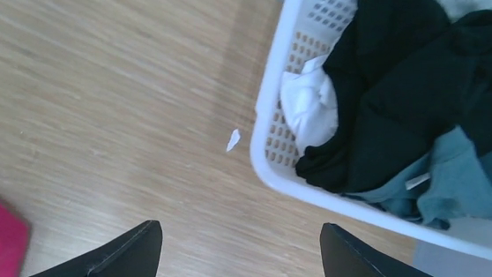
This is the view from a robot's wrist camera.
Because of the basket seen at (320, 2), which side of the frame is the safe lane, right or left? left
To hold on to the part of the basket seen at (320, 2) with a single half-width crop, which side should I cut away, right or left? left
